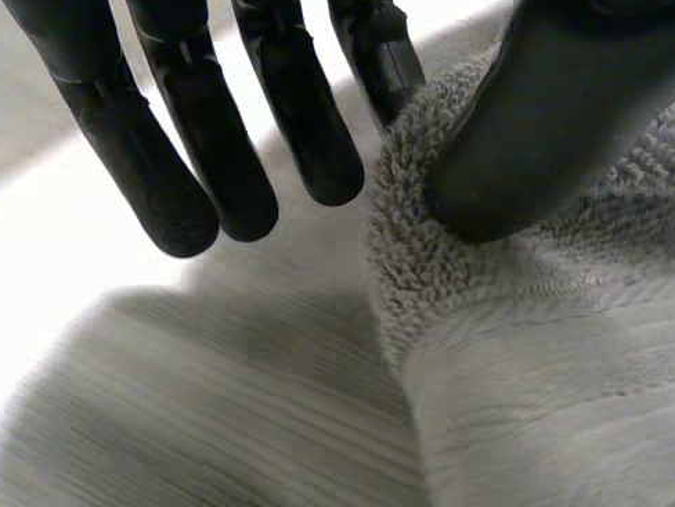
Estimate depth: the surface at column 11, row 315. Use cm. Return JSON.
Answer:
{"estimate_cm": 38.4}
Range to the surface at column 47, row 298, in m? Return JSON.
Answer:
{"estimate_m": 0.383}
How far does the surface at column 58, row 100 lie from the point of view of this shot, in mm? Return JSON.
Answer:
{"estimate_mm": 572}
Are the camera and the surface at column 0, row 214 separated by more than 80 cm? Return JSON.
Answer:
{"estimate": false}
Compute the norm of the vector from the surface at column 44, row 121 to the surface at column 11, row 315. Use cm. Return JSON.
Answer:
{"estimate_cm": 27.0}
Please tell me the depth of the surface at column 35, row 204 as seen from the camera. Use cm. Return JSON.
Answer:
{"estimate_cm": 49.6}
